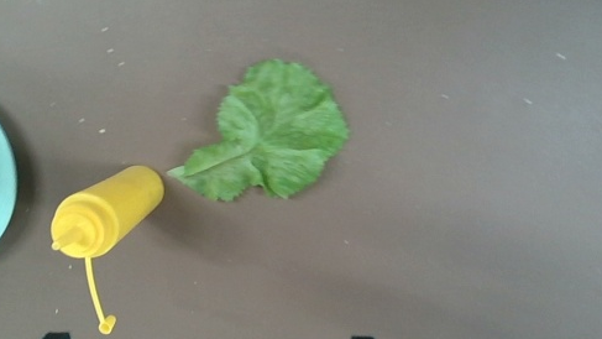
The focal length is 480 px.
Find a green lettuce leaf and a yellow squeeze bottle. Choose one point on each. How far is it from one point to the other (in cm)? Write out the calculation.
Green lettuce leaf: at (283, 126), depth ≈ 44.2 cm
Yellow squeeze bottle: at (90, 220), depth ≈ 32.4 cm
Offset in the image plane ≈ 15.8 cm
Depth offset = 44.2 - 32.4 = 11.8 cm
Straight-line distance = √(offset in the image plane² + depth offset²) = √(15.8² + 11.8²) = 19.7 cm
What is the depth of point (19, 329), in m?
0.518
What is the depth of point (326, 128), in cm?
43.5
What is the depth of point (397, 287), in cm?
46.7
